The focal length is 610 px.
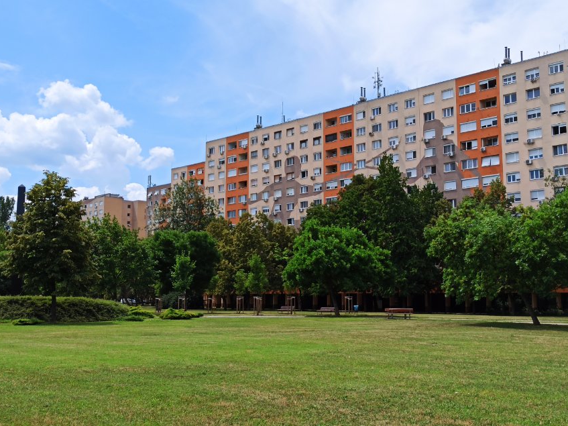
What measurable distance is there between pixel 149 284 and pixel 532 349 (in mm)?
60449

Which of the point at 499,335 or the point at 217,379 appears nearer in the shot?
the point at 217,379

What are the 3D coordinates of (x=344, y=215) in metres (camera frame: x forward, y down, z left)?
(72.78, 0.24, -7.18)

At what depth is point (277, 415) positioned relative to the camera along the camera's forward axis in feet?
34.0

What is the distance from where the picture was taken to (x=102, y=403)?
1124 centimetres

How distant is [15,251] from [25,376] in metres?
29.8

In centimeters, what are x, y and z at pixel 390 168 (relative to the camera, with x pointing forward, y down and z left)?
(6835, -502, -1193)

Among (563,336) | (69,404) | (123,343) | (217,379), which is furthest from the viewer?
(563,336)

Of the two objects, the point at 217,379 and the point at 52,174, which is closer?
the point at 217,379

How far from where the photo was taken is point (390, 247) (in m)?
66.2

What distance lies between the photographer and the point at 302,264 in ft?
172

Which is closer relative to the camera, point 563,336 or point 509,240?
point 563,336

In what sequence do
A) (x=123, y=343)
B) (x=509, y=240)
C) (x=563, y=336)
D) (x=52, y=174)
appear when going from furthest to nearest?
(x=52, y=174)
(x=509, y=240)
(x=563, y=336)
(x=123, y=343)

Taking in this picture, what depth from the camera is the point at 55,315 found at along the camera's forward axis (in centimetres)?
4278

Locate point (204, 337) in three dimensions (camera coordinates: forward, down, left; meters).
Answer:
(26.88, 5.40, 3.43)

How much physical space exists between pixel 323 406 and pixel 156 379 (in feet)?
14.9

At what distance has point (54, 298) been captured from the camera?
4272 centimetres

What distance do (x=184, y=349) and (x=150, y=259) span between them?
188 ft

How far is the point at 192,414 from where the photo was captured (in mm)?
10393

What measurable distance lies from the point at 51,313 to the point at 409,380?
3447 cm

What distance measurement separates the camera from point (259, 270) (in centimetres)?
7241

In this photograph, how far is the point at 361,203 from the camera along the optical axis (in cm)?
7196

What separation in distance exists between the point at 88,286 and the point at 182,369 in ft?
98.5
